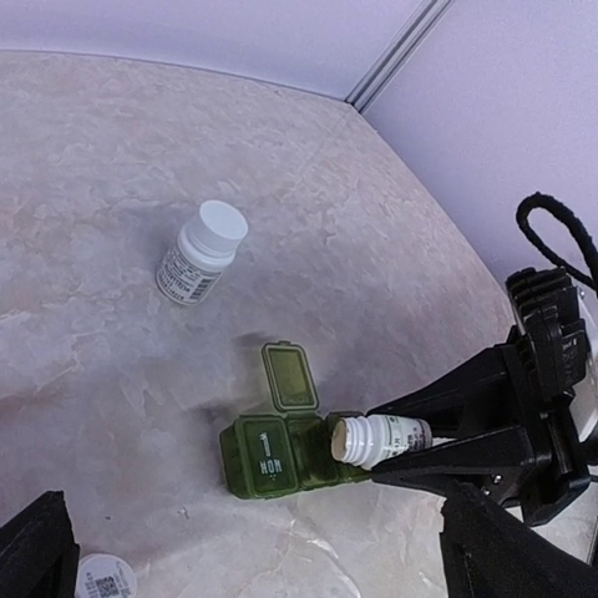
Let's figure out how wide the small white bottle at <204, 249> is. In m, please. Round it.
Roughly 0.03 m
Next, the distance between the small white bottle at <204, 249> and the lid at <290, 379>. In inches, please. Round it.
Roughly 3 in
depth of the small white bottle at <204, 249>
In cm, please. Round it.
Roughly 23 cm
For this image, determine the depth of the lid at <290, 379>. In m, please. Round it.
Roughly 0.24 m
